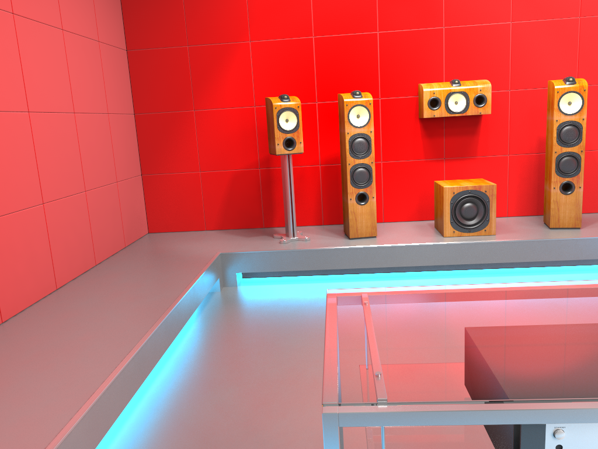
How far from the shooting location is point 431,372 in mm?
876

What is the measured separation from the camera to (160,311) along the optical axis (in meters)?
2.52

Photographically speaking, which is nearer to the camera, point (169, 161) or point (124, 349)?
point (124, 349)

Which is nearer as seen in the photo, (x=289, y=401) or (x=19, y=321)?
(x=289, y=401)

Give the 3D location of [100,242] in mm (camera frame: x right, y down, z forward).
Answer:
(-1360, 126, 3543)

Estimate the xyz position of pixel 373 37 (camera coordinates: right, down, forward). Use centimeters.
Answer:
(58, -144, 401)

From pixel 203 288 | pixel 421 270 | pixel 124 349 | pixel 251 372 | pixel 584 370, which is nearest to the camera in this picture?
pixel 584 370

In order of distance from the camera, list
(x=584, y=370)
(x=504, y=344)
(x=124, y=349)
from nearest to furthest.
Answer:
(x=584, y=370) < (x=504, y=344) < (x=124, y=349)

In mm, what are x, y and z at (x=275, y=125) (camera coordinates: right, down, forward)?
(-161, -687, 3618)

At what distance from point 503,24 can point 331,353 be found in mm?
3743

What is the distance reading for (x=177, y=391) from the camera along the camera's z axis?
7.38 ft

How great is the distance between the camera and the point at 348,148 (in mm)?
3631

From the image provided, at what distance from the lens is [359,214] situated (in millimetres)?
3730

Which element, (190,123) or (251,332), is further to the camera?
(190,123)

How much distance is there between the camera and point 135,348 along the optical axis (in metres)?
2.10

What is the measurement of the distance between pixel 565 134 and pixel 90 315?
3.20 m

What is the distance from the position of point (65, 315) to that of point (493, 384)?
7.41 ft

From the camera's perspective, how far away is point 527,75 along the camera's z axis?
3.99 m

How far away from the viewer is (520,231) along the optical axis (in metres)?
3.69

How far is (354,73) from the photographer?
4.07 meters

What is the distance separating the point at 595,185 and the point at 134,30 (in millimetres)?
3861

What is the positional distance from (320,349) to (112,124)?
93.2 inches

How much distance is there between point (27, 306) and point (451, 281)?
2.56m
